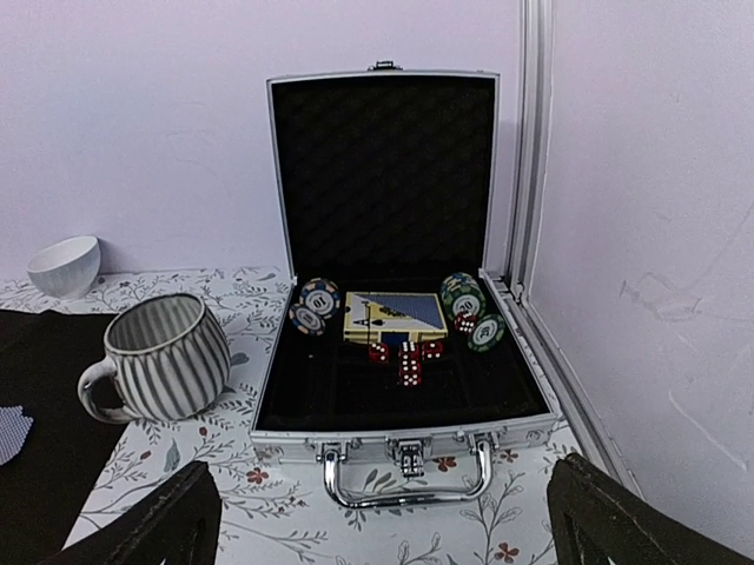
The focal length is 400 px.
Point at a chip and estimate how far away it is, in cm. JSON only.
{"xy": [488, 332], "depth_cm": 34.1}
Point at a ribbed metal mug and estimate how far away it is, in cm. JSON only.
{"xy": [166, 361], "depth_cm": 24.3}
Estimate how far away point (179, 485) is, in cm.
7.9
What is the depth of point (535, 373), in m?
0.272
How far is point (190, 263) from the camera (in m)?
0.518
